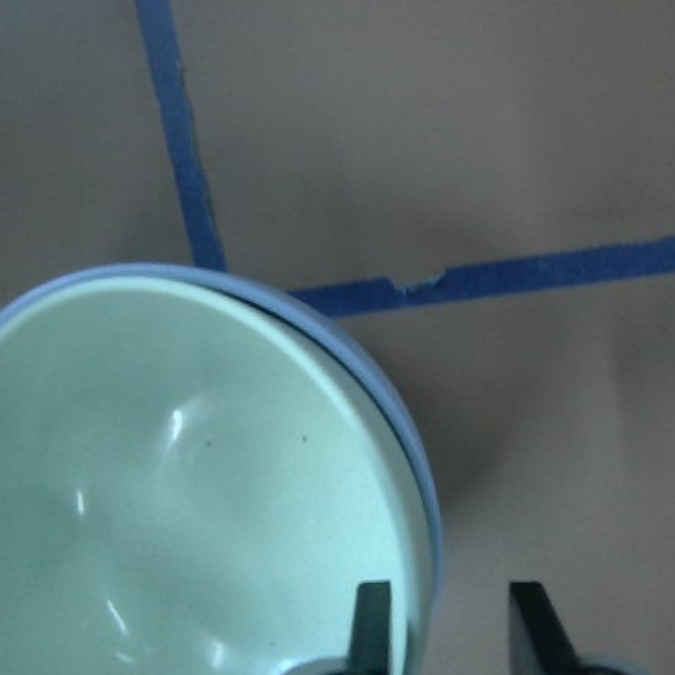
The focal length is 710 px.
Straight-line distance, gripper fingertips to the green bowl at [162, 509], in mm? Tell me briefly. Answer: The distance from the fingertips to the green bowl at [162, 509] is 98 mm.
